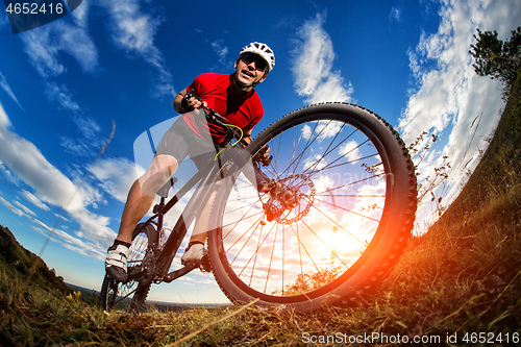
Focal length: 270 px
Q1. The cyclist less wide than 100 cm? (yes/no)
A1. yes

